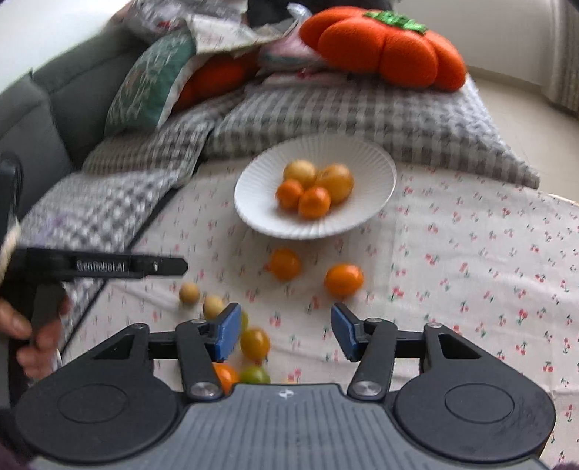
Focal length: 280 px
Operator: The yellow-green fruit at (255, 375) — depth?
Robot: Approx. 21.9 centimetres
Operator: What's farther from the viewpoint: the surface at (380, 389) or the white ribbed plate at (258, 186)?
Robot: The white ribbed plate at (258, 186)
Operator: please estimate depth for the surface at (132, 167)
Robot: Approx. 55.7 centimetres
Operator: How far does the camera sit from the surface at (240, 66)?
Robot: Approx. 60.2 centimetres
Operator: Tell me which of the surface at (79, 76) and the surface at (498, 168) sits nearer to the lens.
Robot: The surface at (498, 168)
